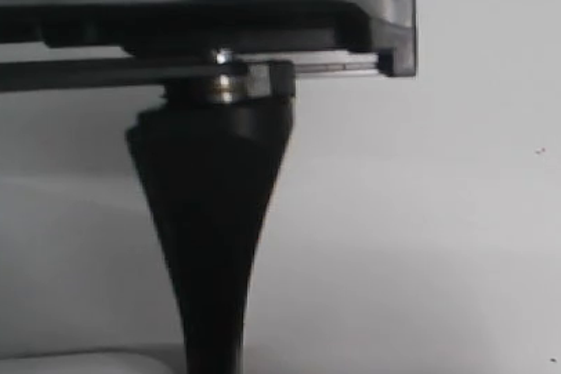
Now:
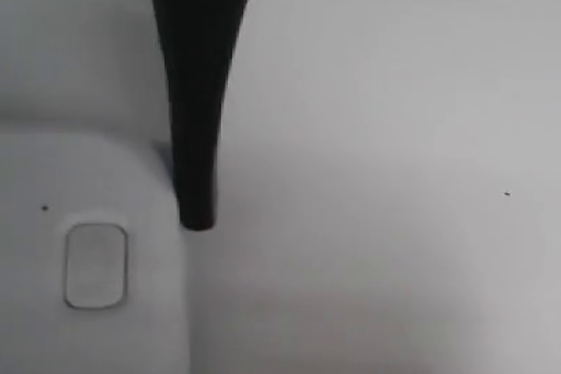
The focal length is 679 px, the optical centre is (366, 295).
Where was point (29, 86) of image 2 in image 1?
[56, 307]
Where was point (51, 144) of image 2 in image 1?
out of view
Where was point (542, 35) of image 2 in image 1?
[550, 202]
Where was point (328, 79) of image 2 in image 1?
[343, 268]
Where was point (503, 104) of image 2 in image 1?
[519, 274]
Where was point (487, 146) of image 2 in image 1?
[506, 319]
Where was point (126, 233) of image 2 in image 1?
out of view
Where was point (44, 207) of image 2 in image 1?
out of view
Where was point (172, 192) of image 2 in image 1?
out of view
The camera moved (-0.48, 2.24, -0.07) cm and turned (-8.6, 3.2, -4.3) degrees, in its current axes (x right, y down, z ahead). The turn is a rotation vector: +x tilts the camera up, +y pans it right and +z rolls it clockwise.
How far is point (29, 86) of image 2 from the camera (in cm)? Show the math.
Match in image 1: (56, 307)
Lens distortion: small
Without the rotation = (56, 307) rotated by (8.6, -3.2, 4.3) degrees = (9, 178)
Shift in y = 178 - 86 = 92 px
Pixels from centre = 178 - 295 = -117 px
Depth = (focal length × move down - pixels from centre × move ahead) / shift = (679 × 2.24 - (-117) × (-0.07)) / 92 = (1520.96 - 8.19) / 92 = 1512.77 / 92 = 16.4 cm
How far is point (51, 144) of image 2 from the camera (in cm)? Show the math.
Match in image 1: out of view, so can't triangulate
Estimated depth ≈ 14.0 cm
